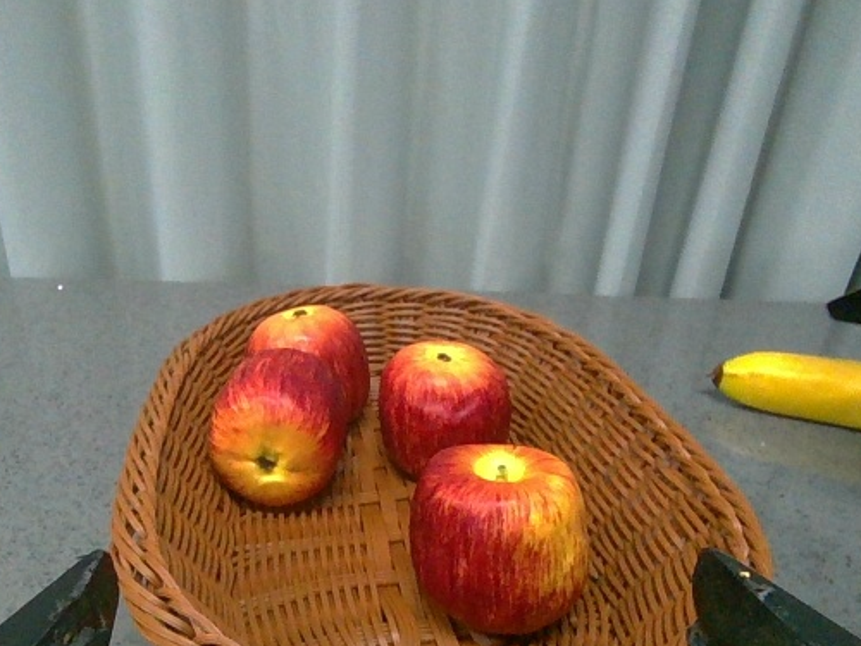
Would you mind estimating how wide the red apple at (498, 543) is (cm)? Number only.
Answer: 6
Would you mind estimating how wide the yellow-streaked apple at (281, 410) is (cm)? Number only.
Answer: 6
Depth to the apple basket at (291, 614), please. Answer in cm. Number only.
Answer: 28
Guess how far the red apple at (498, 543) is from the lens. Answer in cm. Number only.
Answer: 24
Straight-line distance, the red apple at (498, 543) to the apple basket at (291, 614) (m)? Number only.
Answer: 0.09
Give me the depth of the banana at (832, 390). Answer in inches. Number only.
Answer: 17
